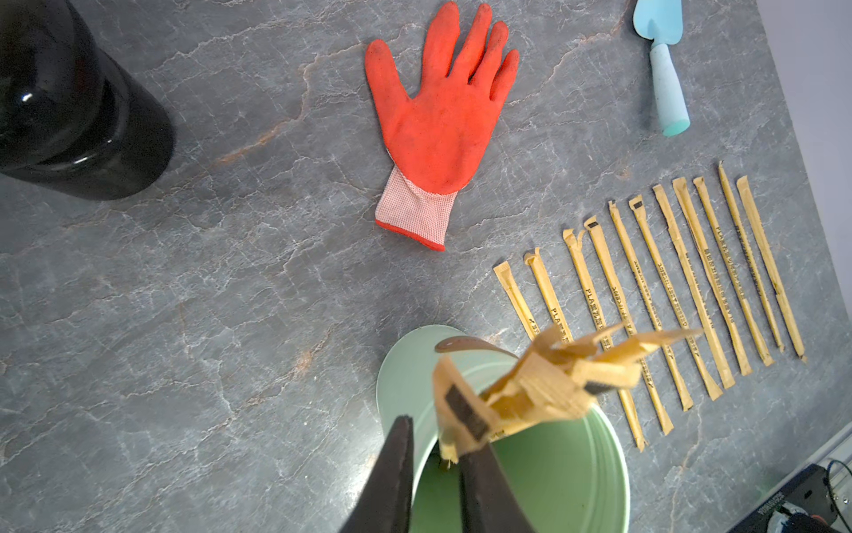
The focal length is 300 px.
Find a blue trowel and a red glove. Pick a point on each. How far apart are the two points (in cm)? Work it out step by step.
Blue trowel: at (655, 28), depth ≈ 35.0 cm
Red glove: at (436, 126), depth ≈ 27.6 cm
Gap across the image ≈ 29.3 cm
Depth gap = 35.0 − 27.6 = 7.4 cm
Total distance = √(gap across the image² + depth gap²) = √(29.3² + 7.4²) = 30.2 cm
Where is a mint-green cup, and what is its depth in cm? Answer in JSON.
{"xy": [560, 459], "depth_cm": 17.3}
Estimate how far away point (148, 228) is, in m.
0.229
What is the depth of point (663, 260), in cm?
34.6
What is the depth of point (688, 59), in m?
0.376
